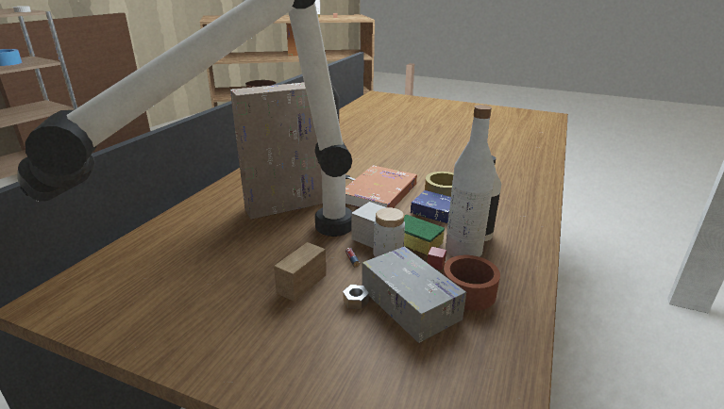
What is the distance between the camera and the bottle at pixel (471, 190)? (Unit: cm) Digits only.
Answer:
83.5
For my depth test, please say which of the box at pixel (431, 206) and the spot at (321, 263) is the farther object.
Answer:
box at pixel (431, 206)
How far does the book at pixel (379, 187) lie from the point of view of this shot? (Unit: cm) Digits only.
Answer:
113.4
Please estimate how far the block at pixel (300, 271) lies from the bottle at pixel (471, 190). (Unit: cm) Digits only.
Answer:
34.2
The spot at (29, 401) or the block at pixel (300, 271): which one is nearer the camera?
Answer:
block at pixel (300, 271)
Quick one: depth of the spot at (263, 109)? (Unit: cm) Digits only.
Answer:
94.5
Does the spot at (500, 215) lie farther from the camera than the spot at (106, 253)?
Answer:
Yes
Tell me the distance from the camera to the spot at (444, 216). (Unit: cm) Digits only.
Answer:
102.8
